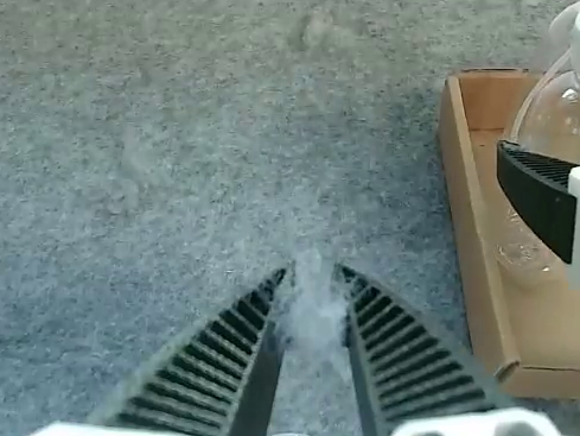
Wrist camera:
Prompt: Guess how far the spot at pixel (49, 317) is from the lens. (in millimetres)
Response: 249 millimetres.

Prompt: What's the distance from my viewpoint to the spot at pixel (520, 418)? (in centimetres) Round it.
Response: 8 centimetres.

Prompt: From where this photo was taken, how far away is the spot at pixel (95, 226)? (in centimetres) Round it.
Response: 28 centimetres.

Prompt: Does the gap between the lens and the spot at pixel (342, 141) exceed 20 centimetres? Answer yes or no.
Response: Yes.

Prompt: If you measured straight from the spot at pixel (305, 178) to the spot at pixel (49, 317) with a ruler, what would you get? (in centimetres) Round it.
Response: 14 centimetres.

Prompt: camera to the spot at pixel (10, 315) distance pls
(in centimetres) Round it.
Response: 25 centimetres.

